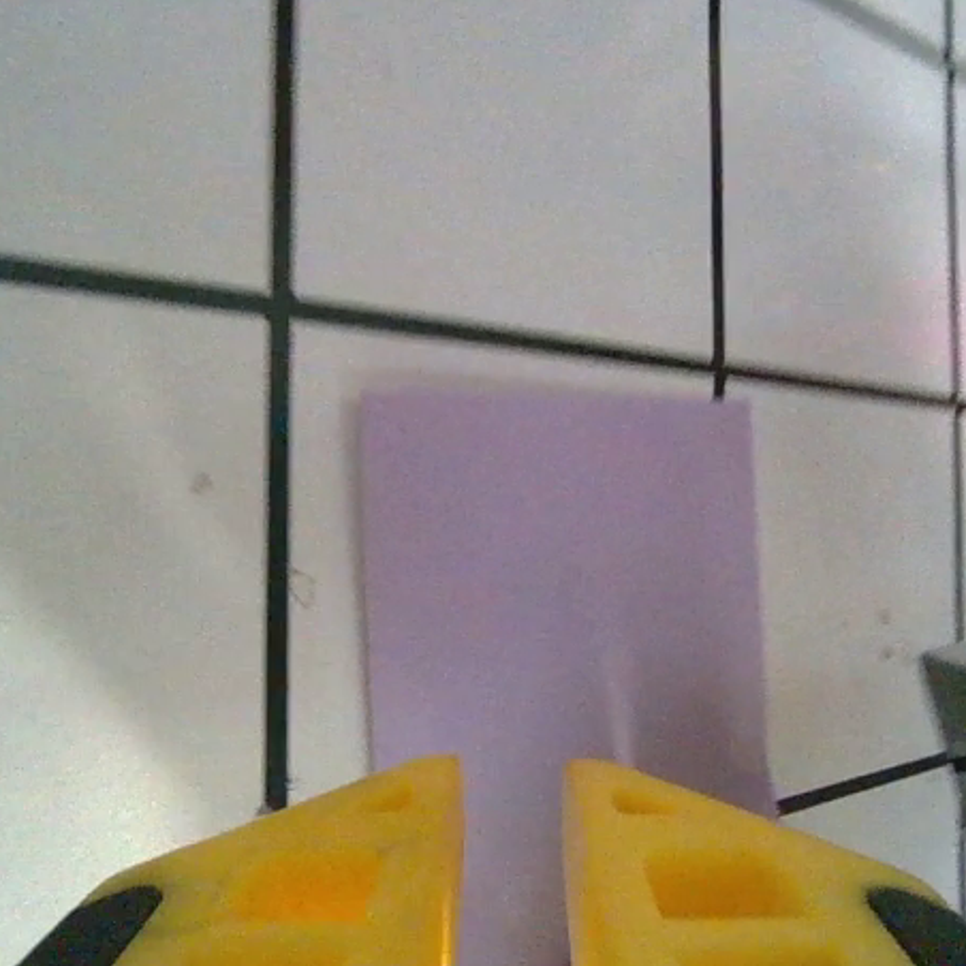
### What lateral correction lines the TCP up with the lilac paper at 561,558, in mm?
Looks like 10 mm right.

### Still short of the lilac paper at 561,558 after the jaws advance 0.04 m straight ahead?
yes

